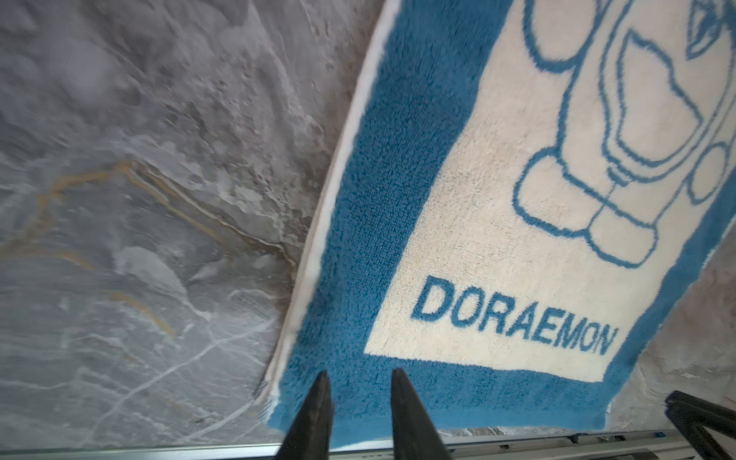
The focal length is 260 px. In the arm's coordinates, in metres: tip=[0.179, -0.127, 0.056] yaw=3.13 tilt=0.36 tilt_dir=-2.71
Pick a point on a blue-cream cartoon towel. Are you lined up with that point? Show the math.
Blue-cream cartoon towel: pixel (527, 205)
Spot straight below the gripper: (333, 322)
Error right in the image ≈ 0.107 m
Error up in the image ≈ 0.050 m
Image right, in the arm's axes = (cos(yaw), sin(yaw)) = (cos(3.13), sin(3.13)) = (-1.000, 0.012)
Image up, in the arm's axes = (-sin(yaw), cos(yaw)) = (-0.012, -1.000)
Move = error right × image right + error up × image up = 0.107 × (-1.000, 0.012) + 0.050 × (-0.012, -1.000) = (-0.108, -0.049) m
Goal = tip + move = (0.179, -0.127) + (-0.108, -0.049) = (0.071, -0.176) m
Length of the move = √((-0.108)² + (-0.049)²) = 0.119 m
Lined up (within 0.02 m)? 0.119 ≥ 0.02, so no
